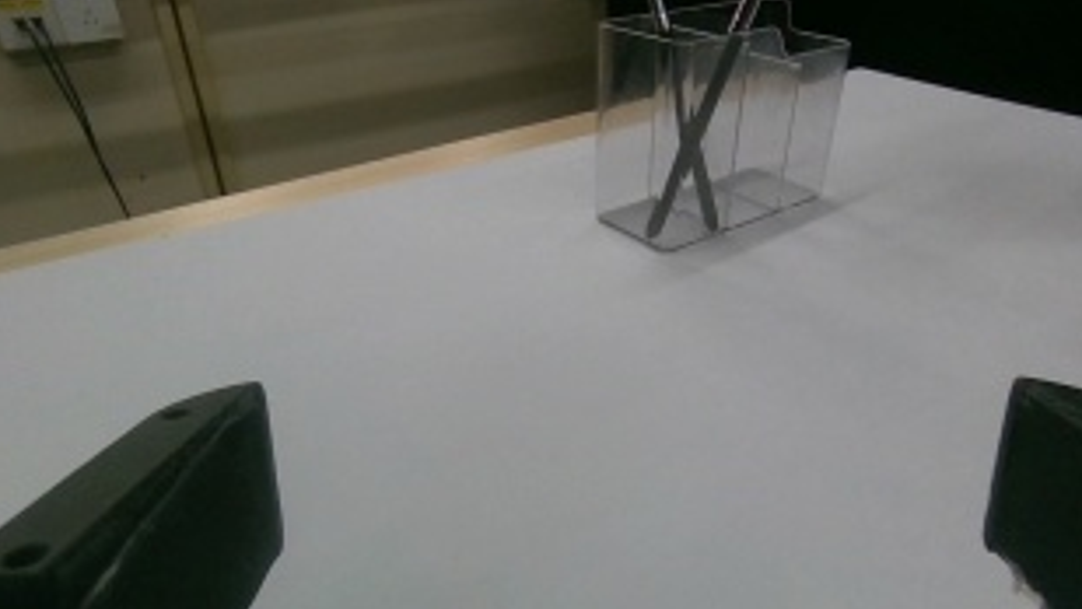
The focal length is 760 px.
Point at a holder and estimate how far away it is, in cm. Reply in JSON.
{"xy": [719, 103], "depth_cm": 35.1}
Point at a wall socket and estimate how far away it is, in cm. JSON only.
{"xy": [78, 15], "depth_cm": 118.2}
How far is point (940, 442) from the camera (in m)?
0.259
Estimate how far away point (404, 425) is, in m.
0.270
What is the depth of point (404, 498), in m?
0.239
